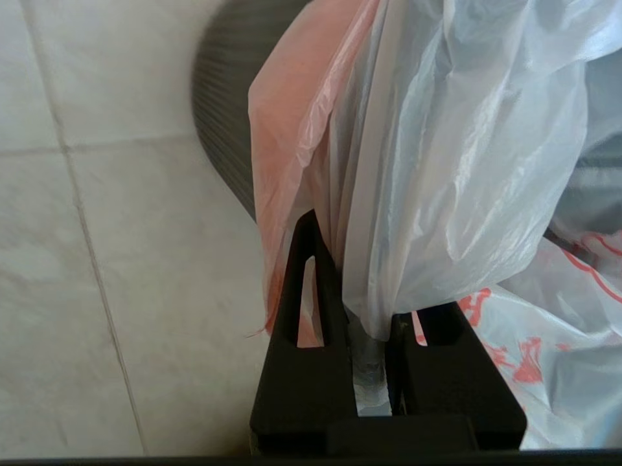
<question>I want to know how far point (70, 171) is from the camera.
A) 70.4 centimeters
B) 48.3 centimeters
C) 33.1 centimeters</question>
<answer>C</answer>
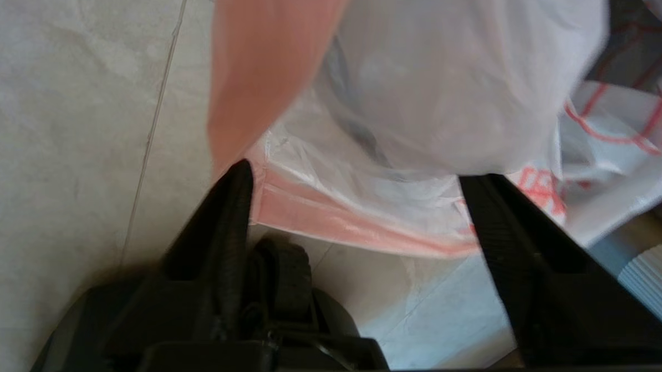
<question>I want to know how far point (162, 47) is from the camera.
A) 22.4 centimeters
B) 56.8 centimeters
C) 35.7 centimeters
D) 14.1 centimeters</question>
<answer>C</answer>
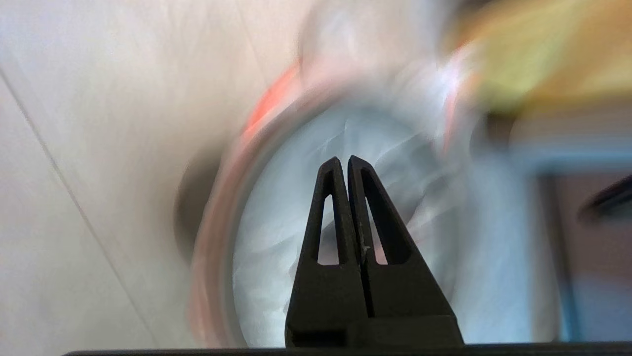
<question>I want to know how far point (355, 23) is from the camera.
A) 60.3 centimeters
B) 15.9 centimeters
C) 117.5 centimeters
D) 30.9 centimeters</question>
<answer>A</answer>
